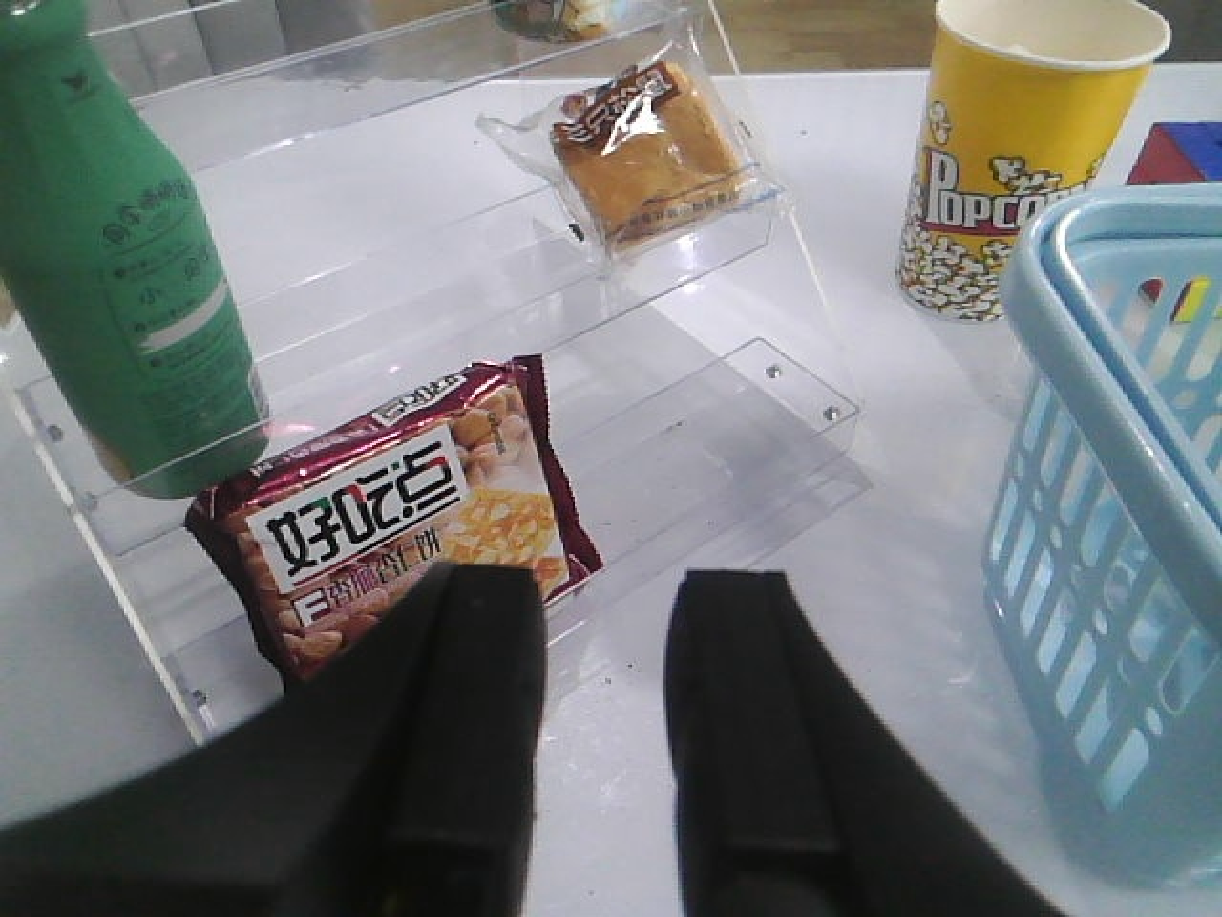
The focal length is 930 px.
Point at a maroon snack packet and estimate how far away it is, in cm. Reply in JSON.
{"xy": [447, 472], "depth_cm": 36.8}
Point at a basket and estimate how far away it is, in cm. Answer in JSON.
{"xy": [1104, 535], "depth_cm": 32.8}
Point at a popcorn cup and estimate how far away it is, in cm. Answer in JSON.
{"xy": [1033, 77], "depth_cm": 48.0}
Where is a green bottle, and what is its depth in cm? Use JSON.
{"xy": [111, 276], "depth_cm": 29.4}
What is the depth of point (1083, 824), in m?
0.372
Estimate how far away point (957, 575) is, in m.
0.464
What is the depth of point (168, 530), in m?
0.481
